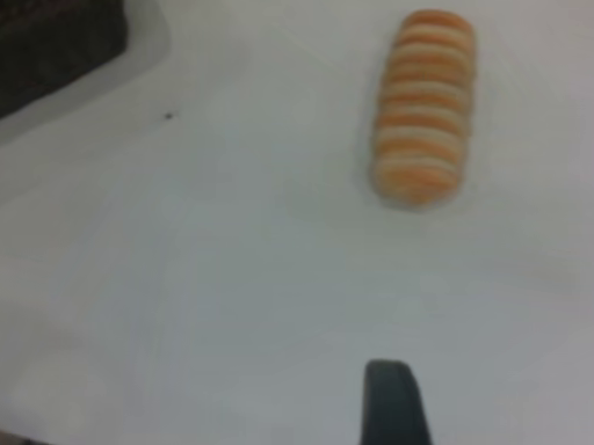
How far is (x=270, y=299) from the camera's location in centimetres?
46.6

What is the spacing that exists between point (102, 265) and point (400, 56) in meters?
0.251

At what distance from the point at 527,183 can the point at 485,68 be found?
0.097 metres

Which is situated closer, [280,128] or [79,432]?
[79,432]

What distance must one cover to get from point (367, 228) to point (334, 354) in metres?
0.090

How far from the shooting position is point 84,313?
468 millimetres

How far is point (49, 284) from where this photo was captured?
1.567 ft

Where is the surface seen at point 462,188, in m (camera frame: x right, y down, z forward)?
(0.113, -0.023, 0.492)

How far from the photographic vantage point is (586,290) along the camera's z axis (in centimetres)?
45.9

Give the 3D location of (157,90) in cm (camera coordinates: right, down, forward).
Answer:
(-10.7, -10.1, 53.7)

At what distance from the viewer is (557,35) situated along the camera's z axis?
54.0 cm

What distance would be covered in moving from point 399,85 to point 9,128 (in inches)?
11.44

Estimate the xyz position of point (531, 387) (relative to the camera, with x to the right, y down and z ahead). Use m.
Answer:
(0.142, 0.100, 0.435)

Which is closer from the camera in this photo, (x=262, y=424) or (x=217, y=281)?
(x=262, y=424)

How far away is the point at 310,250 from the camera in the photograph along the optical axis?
478mm

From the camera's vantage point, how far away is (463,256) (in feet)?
1.548

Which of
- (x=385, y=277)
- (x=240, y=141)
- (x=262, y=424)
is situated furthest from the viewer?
(x=240, y=141)

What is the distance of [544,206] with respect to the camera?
48.4 centimetres

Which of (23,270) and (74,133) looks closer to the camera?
(23,270)

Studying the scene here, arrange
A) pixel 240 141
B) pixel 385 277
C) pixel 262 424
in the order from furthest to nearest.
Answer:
pixel 240 141
pixel 385 277
pixel 262 424

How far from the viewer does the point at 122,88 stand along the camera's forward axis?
21.23 inches

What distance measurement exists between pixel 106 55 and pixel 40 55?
56 millimetres

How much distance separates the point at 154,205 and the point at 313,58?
0.166 metres
